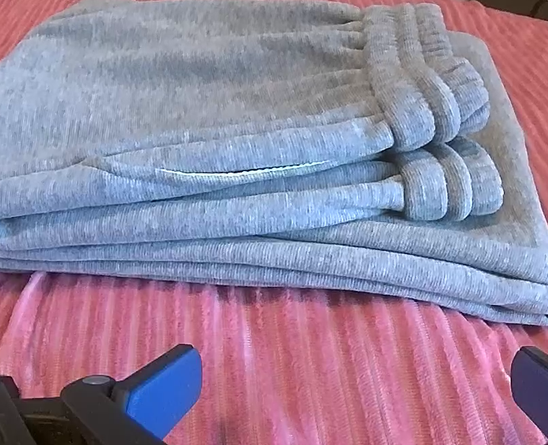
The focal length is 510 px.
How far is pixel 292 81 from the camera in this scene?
274 mm

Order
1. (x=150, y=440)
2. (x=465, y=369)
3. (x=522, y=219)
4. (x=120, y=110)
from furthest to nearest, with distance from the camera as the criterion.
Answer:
(x=120, y=110) → (x=522, y=219) → (x=465, y=369) → (x=150, y=440)

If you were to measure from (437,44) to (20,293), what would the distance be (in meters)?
0.26

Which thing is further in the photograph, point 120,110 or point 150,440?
point 120,110

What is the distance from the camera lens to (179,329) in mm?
219

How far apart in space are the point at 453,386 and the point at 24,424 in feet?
0.53

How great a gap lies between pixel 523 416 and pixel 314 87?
193 millimetres

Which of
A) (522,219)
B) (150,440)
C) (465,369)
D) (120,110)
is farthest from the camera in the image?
(120,110)

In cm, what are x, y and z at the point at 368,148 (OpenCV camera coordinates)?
(4.1, -3.3, 22.2)

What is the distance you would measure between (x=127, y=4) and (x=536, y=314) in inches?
12.84

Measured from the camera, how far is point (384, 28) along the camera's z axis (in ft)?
0.92

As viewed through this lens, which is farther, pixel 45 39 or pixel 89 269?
pixel 45 39

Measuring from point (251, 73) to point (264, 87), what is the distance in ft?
0.07

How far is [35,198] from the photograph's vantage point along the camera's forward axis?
0.21m

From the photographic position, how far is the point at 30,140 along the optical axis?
258 mm

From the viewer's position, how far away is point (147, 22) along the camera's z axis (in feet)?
1.05

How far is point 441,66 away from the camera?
8.97 inches

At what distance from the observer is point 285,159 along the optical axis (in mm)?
216

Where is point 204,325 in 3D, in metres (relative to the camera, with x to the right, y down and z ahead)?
(-0.031, 0.045, 0.219)

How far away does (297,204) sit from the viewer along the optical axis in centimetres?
21.5

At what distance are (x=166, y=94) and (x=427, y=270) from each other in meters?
0.18

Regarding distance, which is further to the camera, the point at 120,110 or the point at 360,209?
the point at 120,110

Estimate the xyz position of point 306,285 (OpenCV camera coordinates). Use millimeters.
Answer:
(14, 28, 225)
